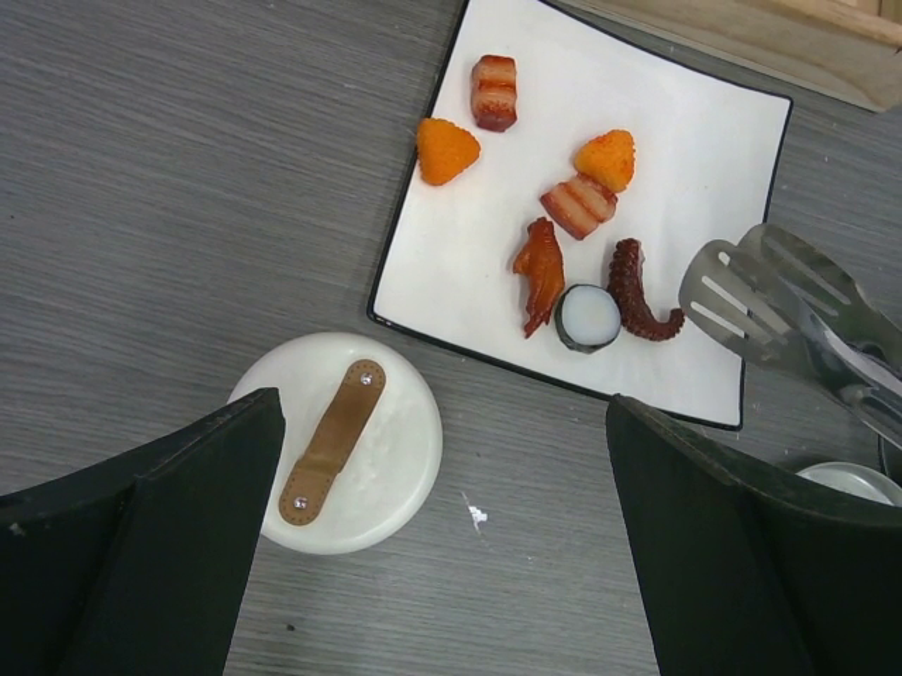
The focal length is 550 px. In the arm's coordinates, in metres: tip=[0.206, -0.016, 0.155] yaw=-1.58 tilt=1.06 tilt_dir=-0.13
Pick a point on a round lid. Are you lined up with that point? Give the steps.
Round lid: at (386, 479)
Spot straight below the gripper: (393, 415)
Gap right in the picture ≈ -0.003 m
Gap up in the picture ≈ -0.031 m
Picture right, in the arm's axes = (cos(yaw), sin(yaw)) = (cos(-1.58), sin(-1.58)) = (-0.009, -1.000)
Picture up, in the arm's axes = (-sin(yaw), cos(yaw)) = (1.000, -0.009)
Move = gap right * picture right + gap up * picture up = -0.003 * (-0.009, -1.000) + (-0.031) * (1.000, -0.009) = (-0.031, 0.003) m
New position = tip + move = (0.206, -0.016) + (-0.031, 0.003) = (0.175, -0.013) m
Distance to move = sqrt((-0.031)^2 + 0.003^2) = 0.031 m
Lined up (within 0.02 m)? 0.031 >= 0.02, so no
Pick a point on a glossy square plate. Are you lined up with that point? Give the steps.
Glossy square plate: at (706, 133)
Spot straight below the gripper: (393, 415)
Gap right in the picture ≈ 0.189 m
Gap up in the picture ≈ 0.176 m
Picture right, in the arm's axes = (cos(yaw), sin(yaw)) = (cos(-1.58), sin(-1.58)) = (-0.009, -1.000)
Picture up, in the arm's axes = (-sin(yaw), cos(yaw)) = (1.000, -0.009)
Move = gap right * picture right + gap up * picture up = 0.189 * (-0.009, -1.000) + 0.176 * (1.000, -0.009) = (0.174, -0.191) m
New position = tip + move = (0.206, -0.016) + (0.174, -0.191) = (0.380, -0.207) m
Distance to move = sqrt(0.174^2 + (-0.191)^2) = 0.258 m
Lined up (within 0.02 m)? 0.258 >= 0.02, so no
